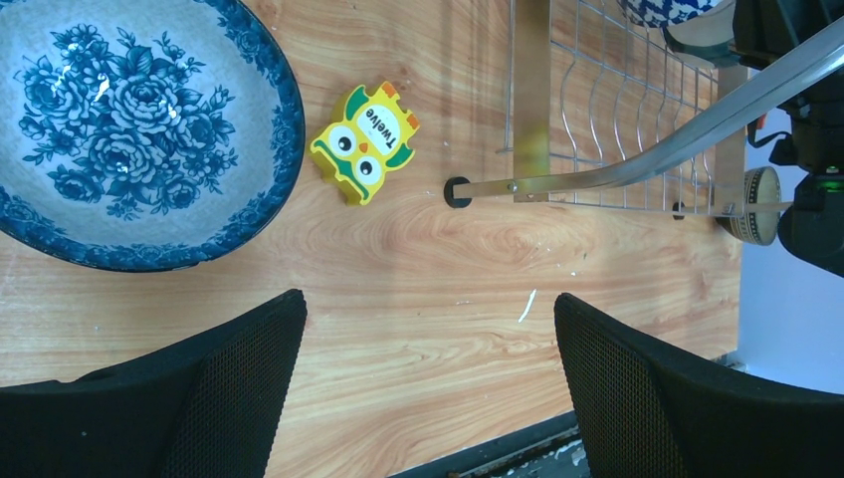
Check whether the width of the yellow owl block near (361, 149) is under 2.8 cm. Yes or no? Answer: No.
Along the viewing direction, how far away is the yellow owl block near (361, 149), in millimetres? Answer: 253 mm.
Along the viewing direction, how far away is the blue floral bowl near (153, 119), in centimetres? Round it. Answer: 20 cm.
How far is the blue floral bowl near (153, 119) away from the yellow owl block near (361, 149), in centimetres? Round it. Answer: 10 cm.
